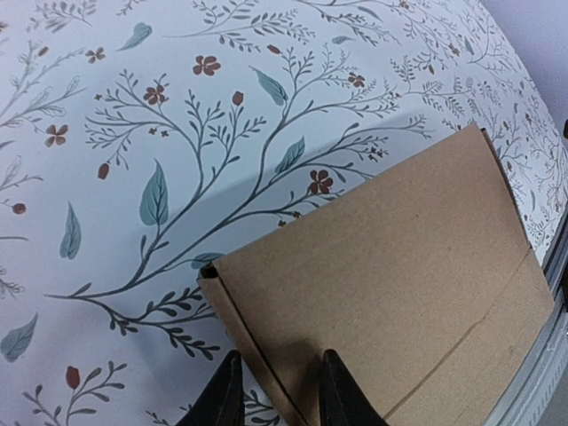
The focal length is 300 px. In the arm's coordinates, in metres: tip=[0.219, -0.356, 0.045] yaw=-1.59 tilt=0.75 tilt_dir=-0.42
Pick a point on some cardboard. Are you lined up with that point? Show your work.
Cardboard: at (413, 275)
Where the gripper would land, going straight down: (282, 365)
Offset right in the picture ≈ 0.054 m
Offset up in the picture ≈ 0.030 m
Picture right, in the arm's axes = (cos(yaw), sin(yaw)) = (cos(-1.59), sin(-1.59)) = (-0.019, -1.000)
Picture up, in the arm's axes = (-sin(yaw), cos(yaw)) = (1.000, -0.019)
Move = offset right · picture right + offset up · picture up = 0.054 · (-0.019, -1.000) + 0.030 · (1.000, -0.019) = (0.029, -0.055) m
New position = tip + move = (0.219, -0.356) + (0.029, -0.055) = (0.248, -0.411) m
Distance to move = √(0.029² + (-0.055)²) = 0.062 m
Lined up (within 0.02 m)? 0.062 ≥ 0.02, so no
